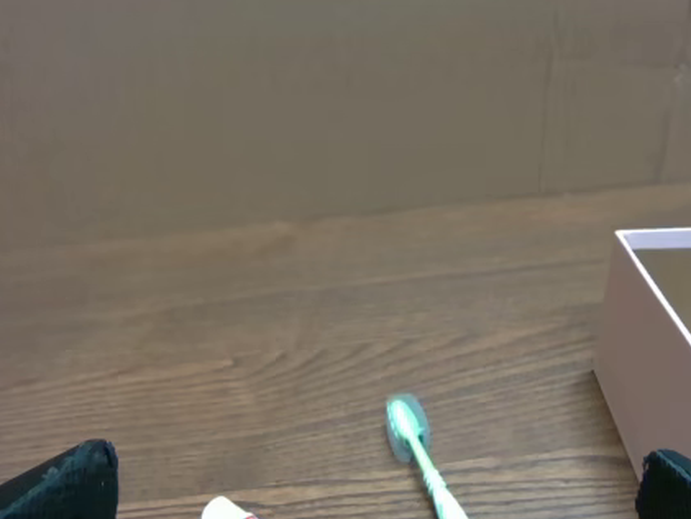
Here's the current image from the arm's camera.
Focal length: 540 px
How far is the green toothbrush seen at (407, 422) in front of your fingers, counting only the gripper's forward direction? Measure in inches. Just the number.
6.6
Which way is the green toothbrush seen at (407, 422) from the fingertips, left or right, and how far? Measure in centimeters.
1.5 right
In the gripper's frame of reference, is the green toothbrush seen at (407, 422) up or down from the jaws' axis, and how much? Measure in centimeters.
13.7 down
